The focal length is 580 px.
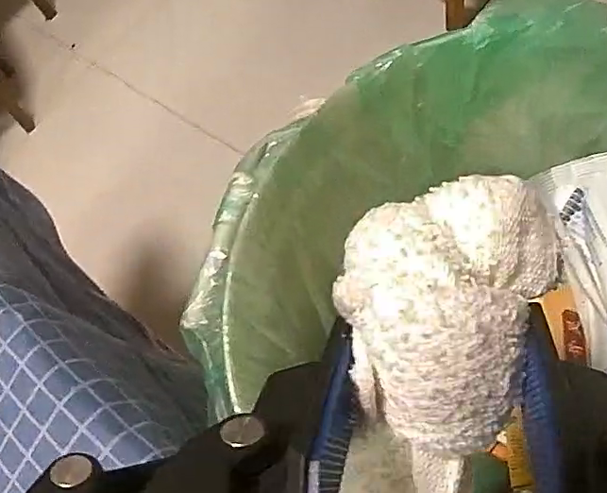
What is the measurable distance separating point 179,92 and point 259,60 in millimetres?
190

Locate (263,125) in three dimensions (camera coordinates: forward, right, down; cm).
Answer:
(113.7, -8.3, -23.7)

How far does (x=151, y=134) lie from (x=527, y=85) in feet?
3.53

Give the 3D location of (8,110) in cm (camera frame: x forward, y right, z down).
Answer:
(127.6, -74.7, -29.8)

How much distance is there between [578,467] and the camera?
0.220 feet

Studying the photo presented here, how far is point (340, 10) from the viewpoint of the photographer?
4.011 feet

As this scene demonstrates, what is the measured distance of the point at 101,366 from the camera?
0.21m

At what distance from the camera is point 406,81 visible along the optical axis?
22.1 cm

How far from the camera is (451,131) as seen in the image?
24.8 cm

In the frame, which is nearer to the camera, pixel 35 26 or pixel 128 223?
pixel 128 223

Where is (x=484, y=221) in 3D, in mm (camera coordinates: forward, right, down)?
(96, 31, -4)

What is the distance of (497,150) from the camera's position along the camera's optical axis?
259 millimetres

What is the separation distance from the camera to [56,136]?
127.8 centimetres

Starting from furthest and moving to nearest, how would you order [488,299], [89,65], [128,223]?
[89,65] > [128,223] > [488,299]

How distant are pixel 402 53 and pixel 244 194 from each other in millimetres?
81

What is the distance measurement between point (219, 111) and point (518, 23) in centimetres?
103.4

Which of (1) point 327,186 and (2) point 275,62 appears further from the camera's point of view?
(2) point 275,62

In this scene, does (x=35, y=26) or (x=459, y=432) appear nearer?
(x=459, y=432)

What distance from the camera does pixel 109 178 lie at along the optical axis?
1.18 m

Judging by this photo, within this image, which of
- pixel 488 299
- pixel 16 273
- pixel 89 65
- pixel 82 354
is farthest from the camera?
pixel 89 65

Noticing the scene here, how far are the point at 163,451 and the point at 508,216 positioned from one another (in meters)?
0.14

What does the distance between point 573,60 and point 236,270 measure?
0.16 meters

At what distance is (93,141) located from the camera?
1240mm
